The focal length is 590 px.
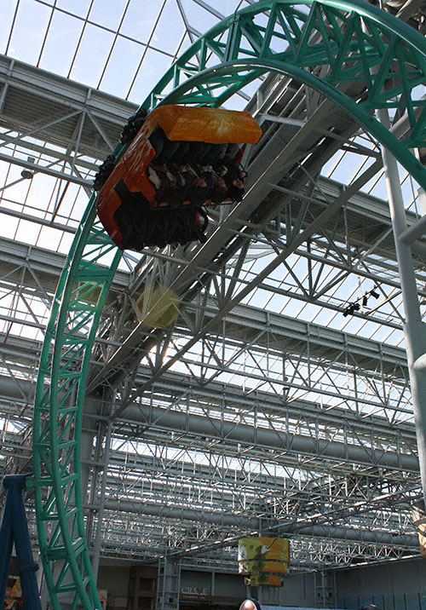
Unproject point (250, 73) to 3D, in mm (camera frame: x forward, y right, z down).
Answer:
(11516, 718, -4484)

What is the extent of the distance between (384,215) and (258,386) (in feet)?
31.7

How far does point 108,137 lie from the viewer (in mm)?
17281

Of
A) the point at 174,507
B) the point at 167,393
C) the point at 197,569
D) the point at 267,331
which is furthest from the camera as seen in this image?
the point at 197,569

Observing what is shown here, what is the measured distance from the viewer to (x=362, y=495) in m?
39.8

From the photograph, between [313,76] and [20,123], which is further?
[20,123]

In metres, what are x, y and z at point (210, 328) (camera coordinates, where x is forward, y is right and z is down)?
(19.11, -0.10, 0.75)

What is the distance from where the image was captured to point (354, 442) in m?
34.2

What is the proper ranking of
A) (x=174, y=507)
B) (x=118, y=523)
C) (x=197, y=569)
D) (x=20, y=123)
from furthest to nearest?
(x=197, y=569)
(x=118, y=523)
(x=174, y=507)
(x=20, y=123)

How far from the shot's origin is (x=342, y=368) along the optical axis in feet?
96.0

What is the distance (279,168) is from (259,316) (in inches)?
506

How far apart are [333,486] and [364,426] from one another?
13.1 metres

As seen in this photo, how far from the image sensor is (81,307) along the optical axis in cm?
1817

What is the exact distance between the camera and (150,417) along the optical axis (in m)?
26.8

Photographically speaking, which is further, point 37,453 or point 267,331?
point 267,331

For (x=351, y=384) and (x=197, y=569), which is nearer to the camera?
(x=351, y=384)

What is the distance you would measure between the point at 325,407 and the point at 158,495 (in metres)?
19.6

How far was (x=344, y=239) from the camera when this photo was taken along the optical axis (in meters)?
19.0

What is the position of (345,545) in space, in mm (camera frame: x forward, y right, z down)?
(60031, 13387, 24320)

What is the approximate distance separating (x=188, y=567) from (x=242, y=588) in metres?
8.48

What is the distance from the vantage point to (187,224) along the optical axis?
1179 cm

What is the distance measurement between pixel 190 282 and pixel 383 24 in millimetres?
13061

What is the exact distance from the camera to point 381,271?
21.0 m
